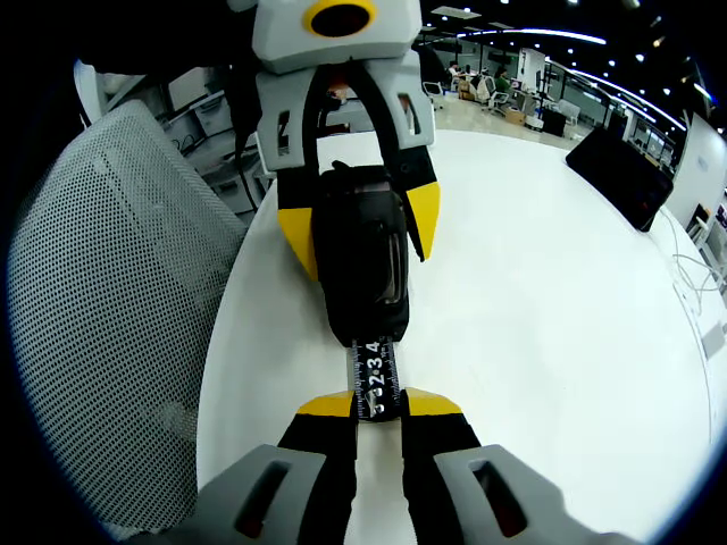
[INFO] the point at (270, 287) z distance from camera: 176mm
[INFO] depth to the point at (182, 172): 159mm
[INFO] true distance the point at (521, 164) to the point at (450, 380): 370mm
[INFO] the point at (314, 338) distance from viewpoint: 148mm
